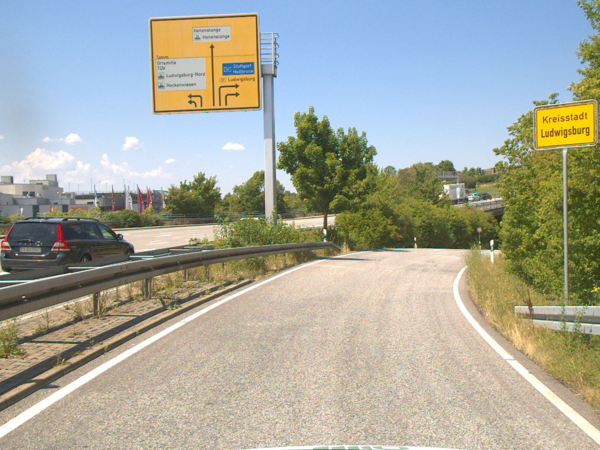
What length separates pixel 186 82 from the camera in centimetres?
2348

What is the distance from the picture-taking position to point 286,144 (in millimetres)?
34463

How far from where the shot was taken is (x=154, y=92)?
2354cm

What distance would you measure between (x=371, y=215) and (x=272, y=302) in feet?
105

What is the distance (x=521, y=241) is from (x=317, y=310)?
29.9ft

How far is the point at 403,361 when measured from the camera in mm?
6776

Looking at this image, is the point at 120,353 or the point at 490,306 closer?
the point at 120,353

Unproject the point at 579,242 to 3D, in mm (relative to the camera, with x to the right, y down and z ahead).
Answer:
(4376, 269, 9291)

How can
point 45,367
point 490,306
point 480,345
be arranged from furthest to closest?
point 490,306 > point 480,345 > point 45,367

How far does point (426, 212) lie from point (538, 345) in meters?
46.9

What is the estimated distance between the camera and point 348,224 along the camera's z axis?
42.6m

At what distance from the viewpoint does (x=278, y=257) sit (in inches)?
805

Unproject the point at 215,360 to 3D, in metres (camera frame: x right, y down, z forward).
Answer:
(-0.93, 1.43, 6.78)

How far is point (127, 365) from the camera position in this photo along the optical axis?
6.41m

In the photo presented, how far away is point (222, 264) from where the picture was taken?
15744 millimetres

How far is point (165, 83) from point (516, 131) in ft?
43.2

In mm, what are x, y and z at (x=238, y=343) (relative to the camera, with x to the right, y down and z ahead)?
(-781, 1431, 7741)

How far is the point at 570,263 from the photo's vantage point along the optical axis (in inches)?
365

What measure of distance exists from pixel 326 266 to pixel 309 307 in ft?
32.0

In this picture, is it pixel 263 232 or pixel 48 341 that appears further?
pixel 263 232

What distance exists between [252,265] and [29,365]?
11.3 meters

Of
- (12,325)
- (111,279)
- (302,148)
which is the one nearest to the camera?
(12,325)

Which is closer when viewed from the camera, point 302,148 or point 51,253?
point 51,253
